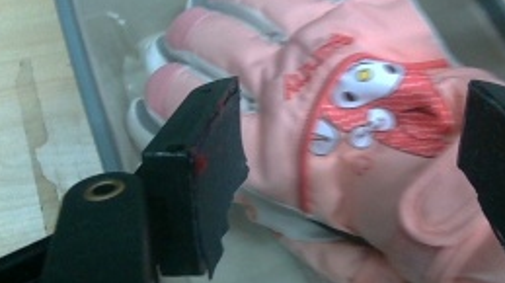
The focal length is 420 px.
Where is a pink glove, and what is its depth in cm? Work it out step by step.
Position in the image: (320, 34)
Endpoints: (301, 255), (480, 70)
Apparent span = √((480 - 301)² + (255 - 70)²) = 257 px
Actual span ≈ 9.6 cm
Depth = focal length · actual span / apparent span = 420 · 9.6 / 257 = 15.7 cm
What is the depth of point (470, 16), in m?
0.227
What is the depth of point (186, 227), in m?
0.070
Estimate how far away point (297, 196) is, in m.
0.142
